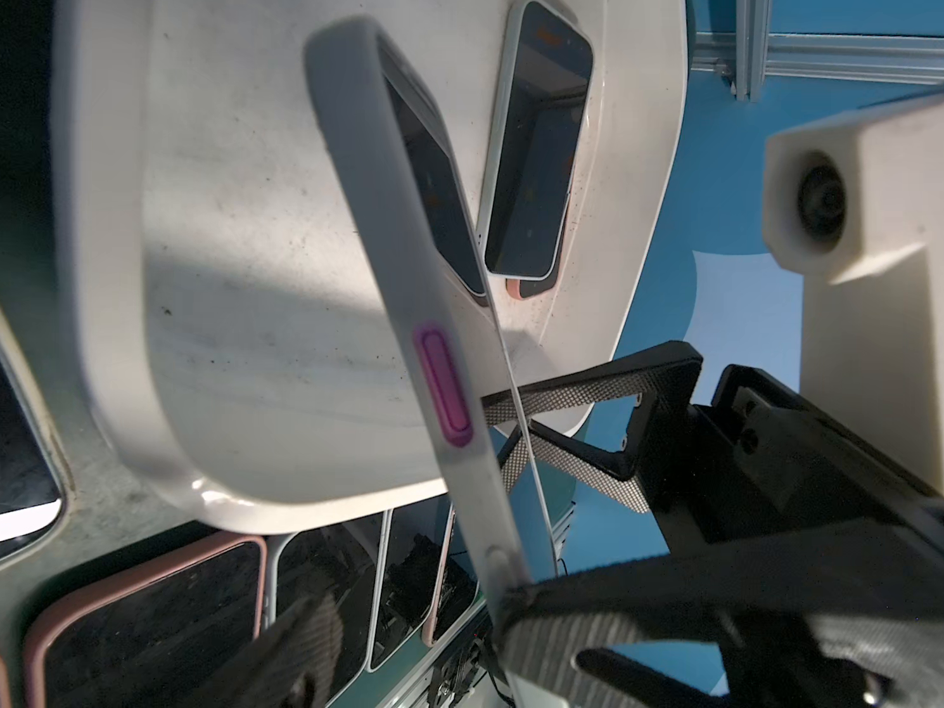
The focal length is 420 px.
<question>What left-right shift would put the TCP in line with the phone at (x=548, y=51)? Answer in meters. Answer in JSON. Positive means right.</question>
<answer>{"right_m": 0.012}</answer>
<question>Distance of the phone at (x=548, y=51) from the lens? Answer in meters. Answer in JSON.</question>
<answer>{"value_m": 0.257}</answer>
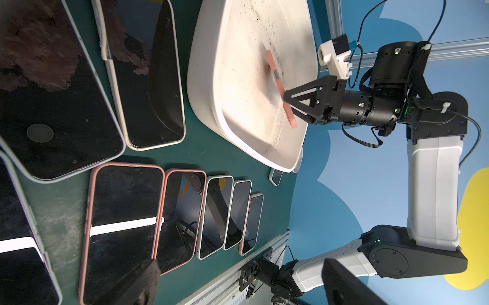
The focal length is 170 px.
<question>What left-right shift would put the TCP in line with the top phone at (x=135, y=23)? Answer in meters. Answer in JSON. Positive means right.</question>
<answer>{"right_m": -0.105}</answer>
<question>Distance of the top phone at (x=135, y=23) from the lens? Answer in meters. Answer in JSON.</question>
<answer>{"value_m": 0.169}</answer>
